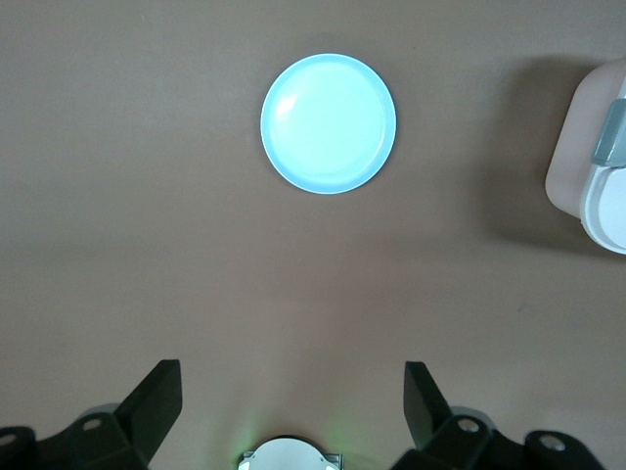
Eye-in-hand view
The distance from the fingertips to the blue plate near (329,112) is 43.6 centimetres.
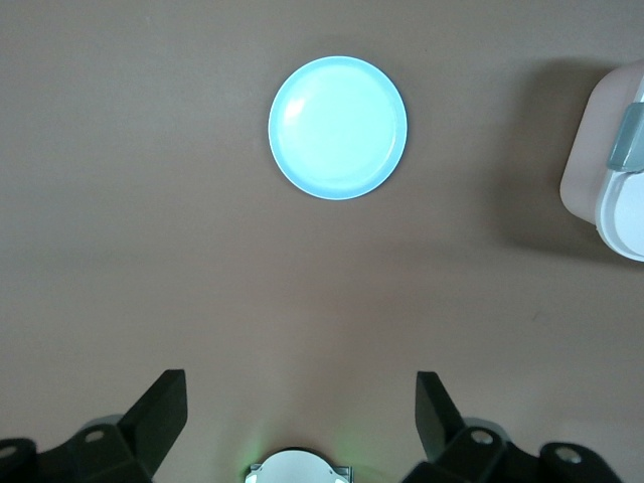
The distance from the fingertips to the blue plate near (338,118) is 43.6 centimetres.
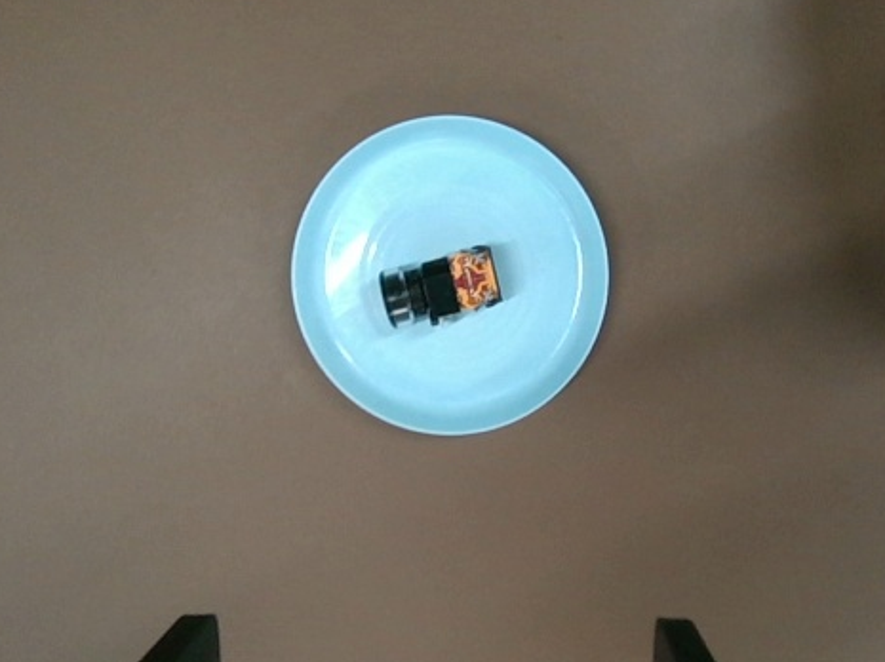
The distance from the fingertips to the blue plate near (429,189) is 32.3 centimetres.
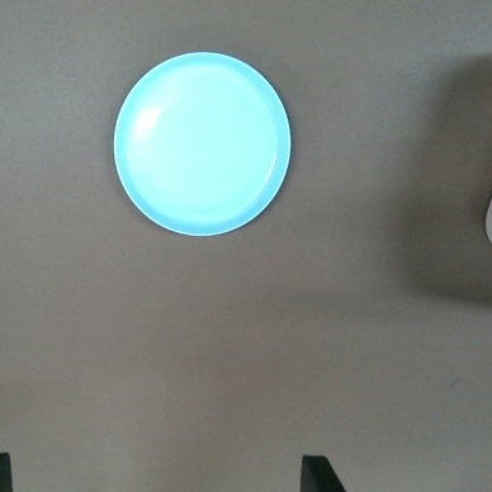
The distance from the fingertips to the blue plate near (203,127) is 43.4 centimetres.
